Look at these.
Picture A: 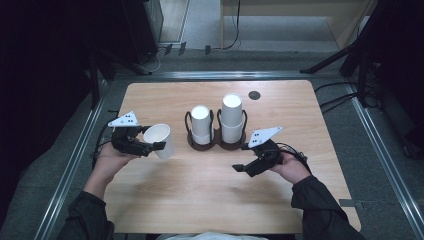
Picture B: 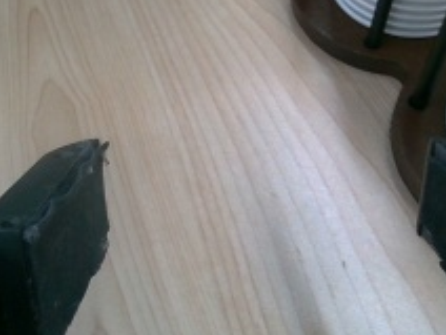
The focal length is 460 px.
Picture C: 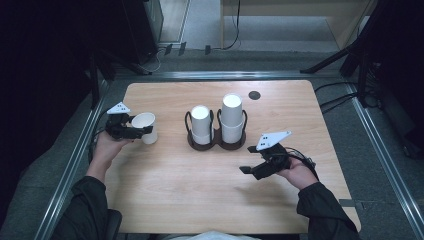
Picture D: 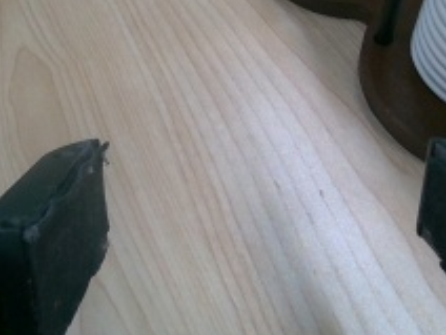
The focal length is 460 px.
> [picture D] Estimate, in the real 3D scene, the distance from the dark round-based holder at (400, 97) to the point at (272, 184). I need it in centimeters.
About 6.4 cm
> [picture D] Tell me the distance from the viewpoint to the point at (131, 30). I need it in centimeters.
About 23.2 cm
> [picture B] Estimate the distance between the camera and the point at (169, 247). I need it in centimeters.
About 18.4 cm
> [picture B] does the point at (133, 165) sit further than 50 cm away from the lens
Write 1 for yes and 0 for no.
0
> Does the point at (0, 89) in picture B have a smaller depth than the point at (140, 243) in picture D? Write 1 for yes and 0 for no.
0
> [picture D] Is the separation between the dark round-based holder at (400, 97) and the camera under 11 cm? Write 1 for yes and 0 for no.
0
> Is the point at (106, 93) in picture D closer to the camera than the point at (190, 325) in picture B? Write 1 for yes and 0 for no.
0
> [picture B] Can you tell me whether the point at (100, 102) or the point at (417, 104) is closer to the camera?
The point at (417, 104)
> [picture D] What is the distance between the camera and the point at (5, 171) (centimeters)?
About 19.9 cm
